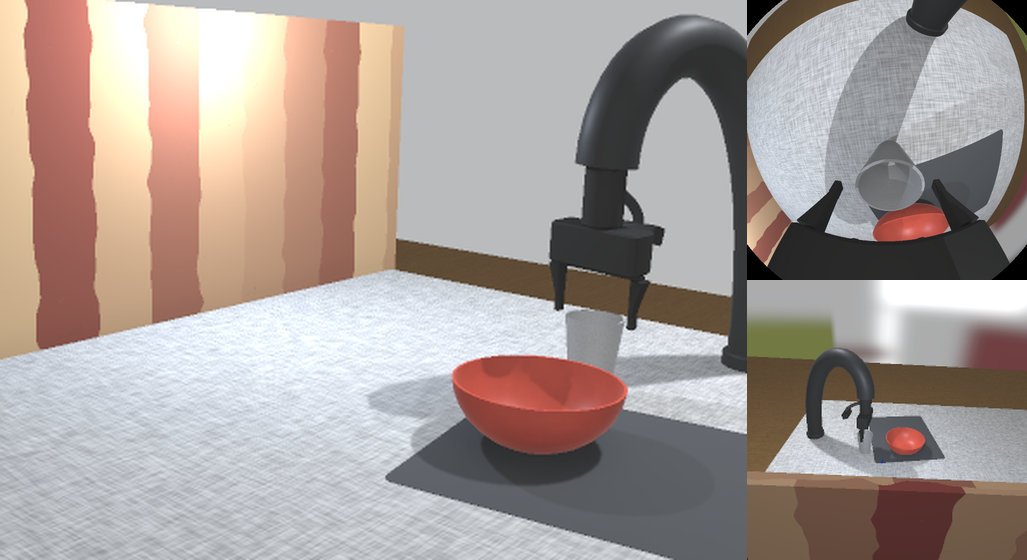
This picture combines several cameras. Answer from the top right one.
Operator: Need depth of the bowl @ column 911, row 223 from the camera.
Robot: approximately 25.5 centimeters
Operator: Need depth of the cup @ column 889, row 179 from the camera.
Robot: approximately 16.7 centimeters
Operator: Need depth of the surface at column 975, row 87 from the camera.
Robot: approximately 16.0 centimeters
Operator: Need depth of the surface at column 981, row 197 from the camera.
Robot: approximately 24.7 centimeters
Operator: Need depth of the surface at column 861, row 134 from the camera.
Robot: approximately 19.1 centimeters
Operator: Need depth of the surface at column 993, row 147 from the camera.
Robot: approximately 19.5 centimeters
